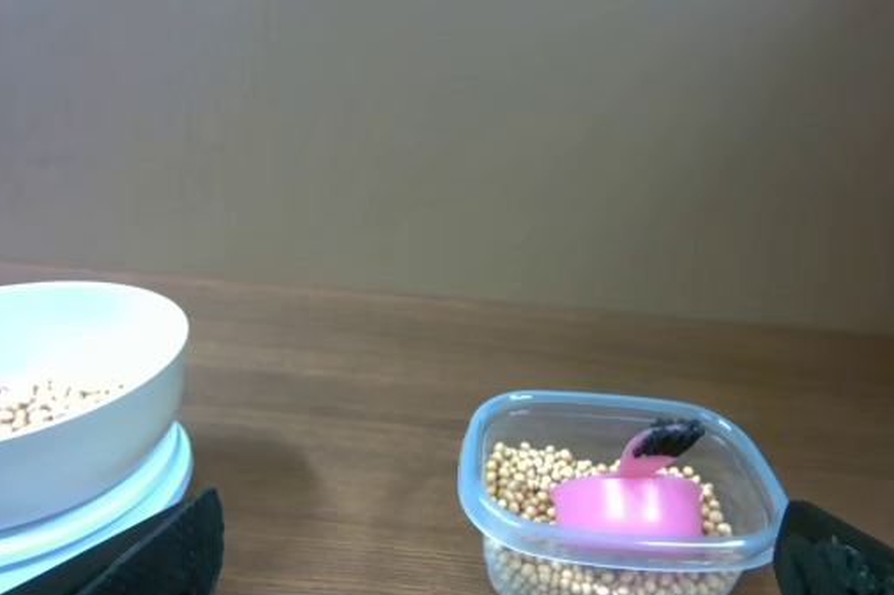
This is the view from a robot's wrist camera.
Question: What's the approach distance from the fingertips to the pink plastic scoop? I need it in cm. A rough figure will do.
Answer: around 13 cm

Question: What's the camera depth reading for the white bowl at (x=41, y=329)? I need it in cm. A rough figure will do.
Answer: around 34 cm

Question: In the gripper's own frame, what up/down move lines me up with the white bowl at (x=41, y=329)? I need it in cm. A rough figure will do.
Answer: down by 8 cm

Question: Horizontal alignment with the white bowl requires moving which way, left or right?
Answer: left

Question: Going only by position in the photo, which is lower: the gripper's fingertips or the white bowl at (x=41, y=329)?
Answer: the gripper's fingertips

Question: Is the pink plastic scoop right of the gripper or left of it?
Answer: right

